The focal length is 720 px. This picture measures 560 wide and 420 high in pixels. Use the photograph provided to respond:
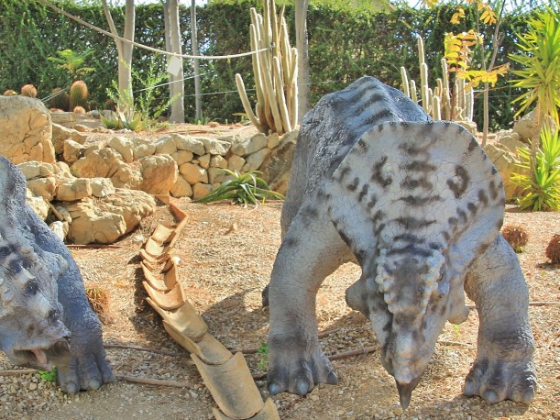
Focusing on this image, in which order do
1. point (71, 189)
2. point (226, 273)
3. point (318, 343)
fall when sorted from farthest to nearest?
point (71, 189) → point (226, 273) → point (318, 343)

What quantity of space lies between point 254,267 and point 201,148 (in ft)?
11.4

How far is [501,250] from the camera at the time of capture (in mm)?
3005

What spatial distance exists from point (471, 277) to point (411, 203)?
2.10ft

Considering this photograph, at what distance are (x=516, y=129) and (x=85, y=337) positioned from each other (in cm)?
967

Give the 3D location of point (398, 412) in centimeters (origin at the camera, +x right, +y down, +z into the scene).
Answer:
(49, 84, 303)

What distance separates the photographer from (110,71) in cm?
1340

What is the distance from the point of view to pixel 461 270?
2.53 metres

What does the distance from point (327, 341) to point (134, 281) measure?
1.67 meters

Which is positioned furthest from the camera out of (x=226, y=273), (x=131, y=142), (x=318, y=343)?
(x=131, y=142)

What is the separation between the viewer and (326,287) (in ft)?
16.1

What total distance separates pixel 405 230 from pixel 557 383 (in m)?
1.32

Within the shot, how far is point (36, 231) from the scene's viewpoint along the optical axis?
9.56ft

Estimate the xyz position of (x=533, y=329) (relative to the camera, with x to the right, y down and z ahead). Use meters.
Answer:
(1.32, 0.63, 3.87)

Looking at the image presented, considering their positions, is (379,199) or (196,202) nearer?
(379,199)

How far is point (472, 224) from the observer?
260 cm

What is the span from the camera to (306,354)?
3.23 metres

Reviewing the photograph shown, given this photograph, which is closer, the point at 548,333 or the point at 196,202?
the point at 548,333

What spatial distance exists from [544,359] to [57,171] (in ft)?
15.8

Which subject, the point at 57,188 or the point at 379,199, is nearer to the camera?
the point at 379,199

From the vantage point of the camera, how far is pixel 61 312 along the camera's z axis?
2.55 metres

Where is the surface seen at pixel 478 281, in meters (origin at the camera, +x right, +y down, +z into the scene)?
(0.81, 0.29, 3.01)

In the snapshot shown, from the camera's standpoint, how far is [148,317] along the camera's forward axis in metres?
4.23
